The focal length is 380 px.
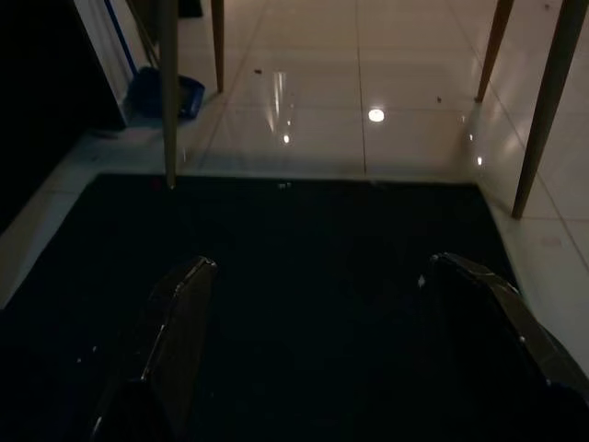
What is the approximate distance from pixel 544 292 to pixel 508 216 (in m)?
0.254

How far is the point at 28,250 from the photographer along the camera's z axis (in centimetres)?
105.6

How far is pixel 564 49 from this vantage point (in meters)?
0.804

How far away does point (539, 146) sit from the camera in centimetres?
96.4

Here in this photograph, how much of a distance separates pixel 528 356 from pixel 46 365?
104.0 cm

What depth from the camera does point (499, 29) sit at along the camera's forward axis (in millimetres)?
1266

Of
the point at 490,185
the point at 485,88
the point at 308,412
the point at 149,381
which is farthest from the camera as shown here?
the point at 485,88

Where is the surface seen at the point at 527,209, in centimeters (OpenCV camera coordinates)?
(67.5, -3.2, 112.1)

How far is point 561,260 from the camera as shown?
995 mm

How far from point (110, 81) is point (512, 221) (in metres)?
1.389

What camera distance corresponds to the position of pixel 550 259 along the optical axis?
998 millimetres

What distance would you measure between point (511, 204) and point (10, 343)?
1382 mm

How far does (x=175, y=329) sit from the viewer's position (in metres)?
0.077

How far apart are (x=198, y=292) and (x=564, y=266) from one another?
1.141m

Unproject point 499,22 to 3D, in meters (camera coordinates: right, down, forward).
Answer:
(0.659, -0.657, 1.252)

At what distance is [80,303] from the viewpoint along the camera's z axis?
37.04 inches

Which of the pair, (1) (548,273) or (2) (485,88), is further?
(2) (485,88)

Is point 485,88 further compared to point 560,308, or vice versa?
point 485,88

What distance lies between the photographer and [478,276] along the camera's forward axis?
8.8cm

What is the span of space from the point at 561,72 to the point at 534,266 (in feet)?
1.553

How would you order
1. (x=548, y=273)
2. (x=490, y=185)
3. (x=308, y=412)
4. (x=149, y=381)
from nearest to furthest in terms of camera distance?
(x=149, y=381) → (x=308, y=412) → (x=548, y=273) → (x=490, y=185)

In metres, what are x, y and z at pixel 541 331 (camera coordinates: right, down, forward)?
(0.046, 0.021, 0.072)
